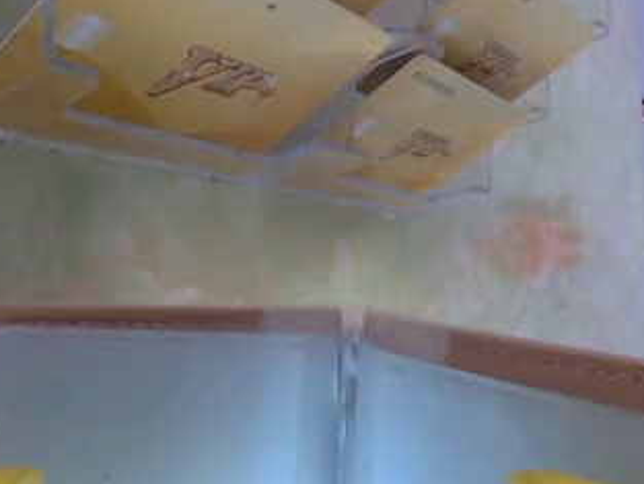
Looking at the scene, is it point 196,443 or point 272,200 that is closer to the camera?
point 196,443

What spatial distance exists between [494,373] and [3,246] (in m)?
0.094

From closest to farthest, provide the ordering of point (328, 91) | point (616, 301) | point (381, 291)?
point (328, 91) → point (381, 291) → point (616, 301)

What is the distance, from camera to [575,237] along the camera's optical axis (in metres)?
0.503

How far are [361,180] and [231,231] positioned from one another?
0.058m

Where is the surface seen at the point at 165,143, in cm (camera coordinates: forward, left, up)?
(18.5, 3.6, 2.3)

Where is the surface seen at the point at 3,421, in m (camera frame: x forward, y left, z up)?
(0.113, 0.046, -0.026)

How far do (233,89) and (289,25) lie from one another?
0.020m

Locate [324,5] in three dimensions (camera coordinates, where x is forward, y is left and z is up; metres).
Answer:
(0.166, 0.000, 0.049)

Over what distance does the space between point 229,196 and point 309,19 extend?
0.062 metres

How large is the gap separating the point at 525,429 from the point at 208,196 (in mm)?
110

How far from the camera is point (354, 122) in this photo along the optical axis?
0.219 meters

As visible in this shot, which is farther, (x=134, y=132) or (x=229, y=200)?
(x=229, y=200)

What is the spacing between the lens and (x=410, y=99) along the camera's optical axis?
8.74 inches

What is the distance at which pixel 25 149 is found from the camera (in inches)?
6.23

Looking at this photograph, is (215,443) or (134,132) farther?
(134,132)

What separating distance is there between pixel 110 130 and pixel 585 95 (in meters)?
0.454

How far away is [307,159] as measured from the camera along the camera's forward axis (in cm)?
22.6

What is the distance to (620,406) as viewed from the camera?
0.112m

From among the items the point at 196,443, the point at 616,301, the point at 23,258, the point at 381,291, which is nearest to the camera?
the point at 196,443

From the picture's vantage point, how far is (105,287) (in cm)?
17.5

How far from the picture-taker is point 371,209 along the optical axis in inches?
11.06

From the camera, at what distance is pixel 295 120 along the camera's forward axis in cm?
20.3
